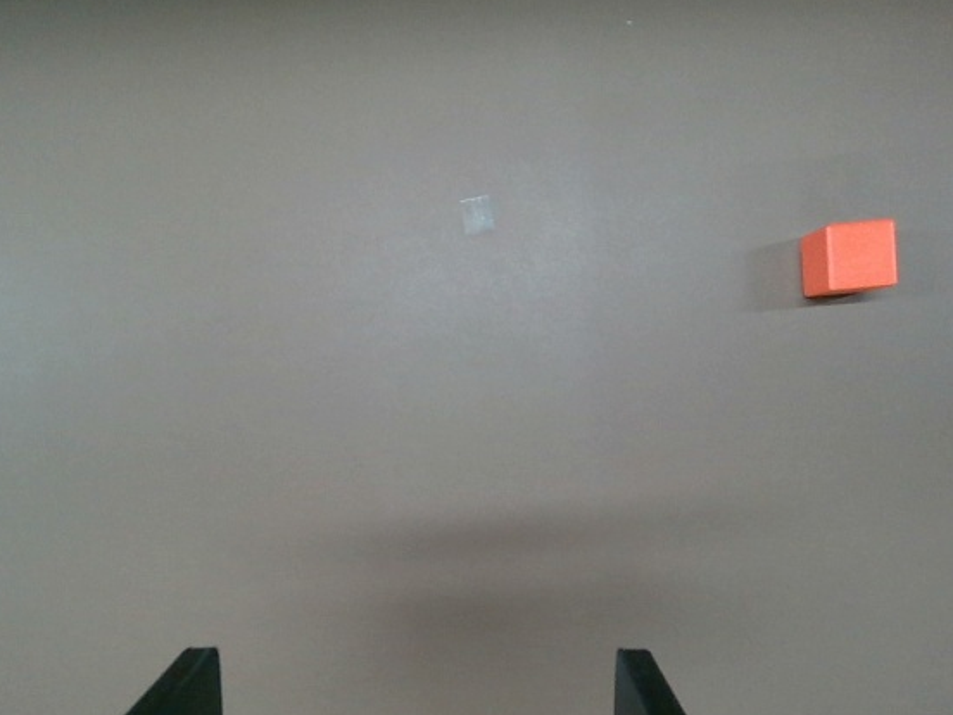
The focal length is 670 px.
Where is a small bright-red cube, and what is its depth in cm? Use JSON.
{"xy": [846, 256], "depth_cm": 50.1}
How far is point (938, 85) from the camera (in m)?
0.527
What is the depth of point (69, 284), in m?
0.594
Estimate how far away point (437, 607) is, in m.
0.588
